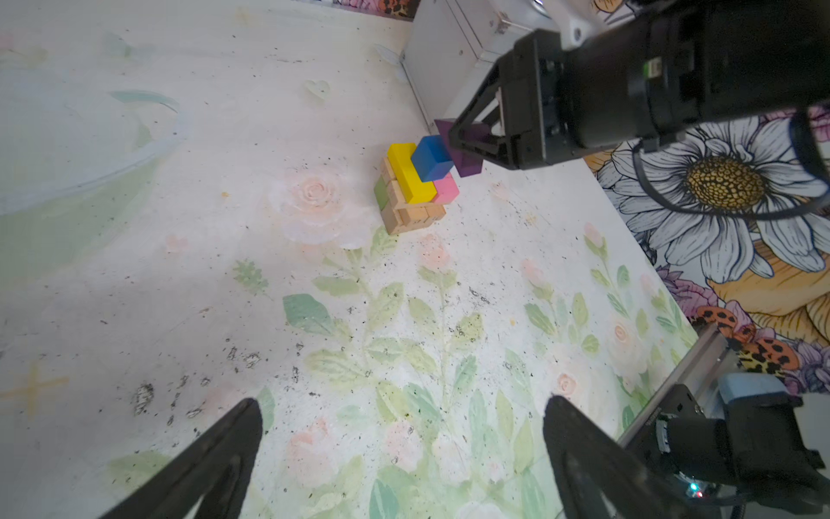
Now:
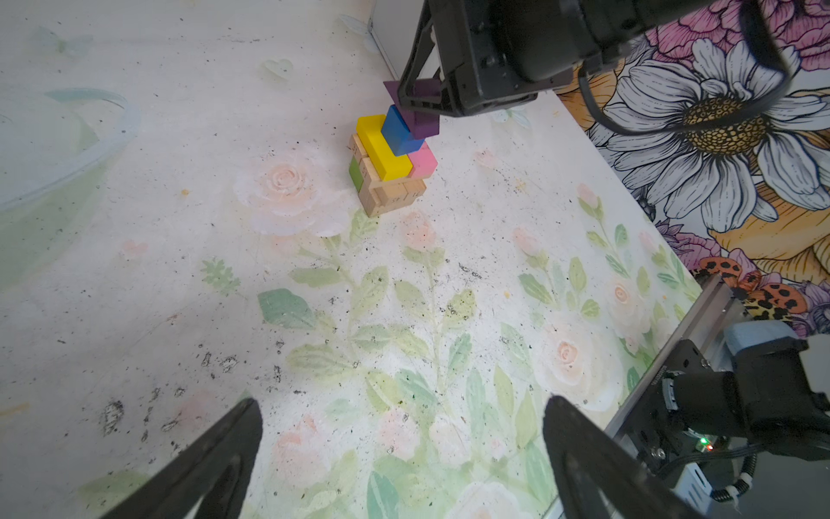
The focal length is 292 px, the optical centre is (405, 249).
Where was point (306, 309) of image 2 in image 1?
[326, 316]
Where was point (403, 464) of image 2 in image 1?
[405, 475]
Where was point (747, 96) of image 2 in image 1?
[748, 158]
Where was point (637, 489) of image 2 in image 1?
on the gripper
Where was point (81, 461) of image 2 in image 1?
[112, 437]
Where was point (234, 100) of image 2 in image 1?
[275, 115]
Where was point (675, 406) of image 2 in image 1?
[667, 449]
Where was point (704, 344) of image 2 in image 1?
[698, 390]
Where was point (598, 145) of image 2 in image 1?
[605, 188]
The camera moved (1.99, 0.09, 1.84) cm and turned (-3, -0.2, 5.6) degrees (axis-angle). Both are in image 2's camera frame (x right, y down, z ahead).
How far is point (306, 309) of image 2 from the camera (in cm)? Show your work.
In image 1: (326, 316)
Lens distortion: small
Without the rotation = (326, 316) rotated by (3, 0.2, -5.6) degrees = (334, 307)
Parallax in x = 334 - 306 = 28 px
Pixels from centre = 334 - 405 = -71 px
Depth = (focal length · move right - pixels from centre · move ahead) / parallax = (292 · 1.99 - (-71) · 1.84) / 28 = (581.08 - (-130.64)) / 28 = 711.72 / 28 = 25.4 cm
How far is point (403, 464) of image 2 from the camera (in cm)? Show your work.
In image 1: (405, 475)
Lens distortion: small, but non-square pixels can throw off triangulation
Depth ≈ 24.2 cm
